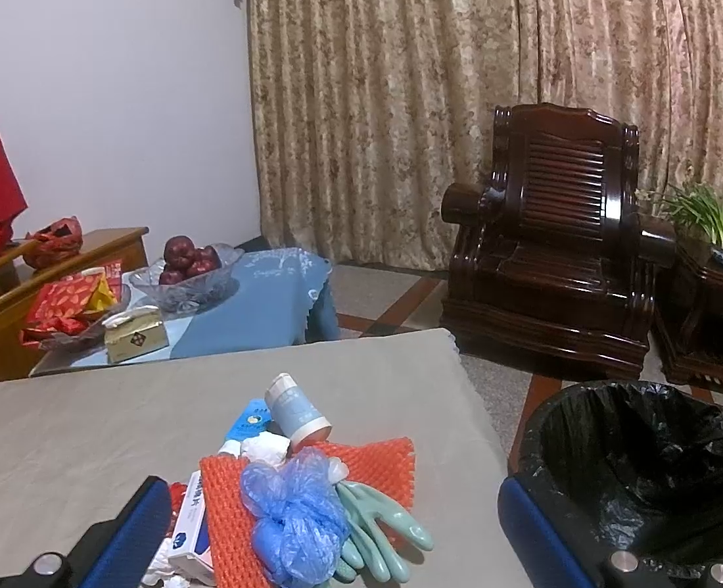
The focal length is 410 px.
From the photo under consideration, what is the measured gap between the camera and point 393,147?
219.0 centimetres

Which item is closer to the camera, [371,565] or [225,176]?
[371,565]

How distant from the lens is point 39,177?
1.287 m

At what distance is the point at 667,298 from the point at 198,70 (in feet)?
8.908

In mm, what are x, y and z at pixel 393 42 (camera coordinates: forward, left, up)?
(1939, -198, 1424)

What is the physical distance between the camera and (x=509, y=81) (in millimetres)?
1712

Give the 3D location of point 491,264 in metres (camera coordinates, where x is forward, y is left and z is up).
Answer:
(1.396, -0.464, 0.115)

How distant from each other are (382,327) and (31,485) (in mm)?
1492

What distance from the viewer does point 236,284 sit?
0.946 metres

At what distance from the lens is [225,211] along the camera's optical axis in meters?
2.416

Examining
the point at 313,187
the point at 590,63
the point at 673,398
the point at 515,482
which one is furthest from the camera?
the point at 313,187

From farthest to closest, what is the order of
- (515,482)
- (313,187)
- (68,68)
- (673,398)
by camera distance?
(313,187)
(68,68)
(673,398)
(515,482)

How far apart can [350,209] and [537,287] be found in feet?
4.619

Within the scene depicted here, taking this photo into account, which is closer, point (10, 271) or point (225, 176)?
point (10, 271)

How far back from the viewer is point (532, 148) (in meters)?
1.680

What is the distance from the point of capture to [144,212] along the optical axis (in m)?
1.870

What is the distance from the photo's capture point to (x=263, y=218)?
8.926 ft

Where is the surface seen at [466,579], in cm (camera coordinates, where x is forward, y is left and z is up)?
(27.4, -9.6, -23.9)

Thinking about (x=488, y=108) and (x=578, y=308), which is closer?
(x=578, y=308)

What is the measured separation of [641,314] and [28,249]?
6.758ft

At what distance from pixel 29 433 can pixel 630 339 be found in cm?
160.7

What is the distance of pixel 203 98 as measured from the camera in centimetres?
207.9

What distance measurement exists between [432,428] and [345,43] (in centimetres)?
227.5
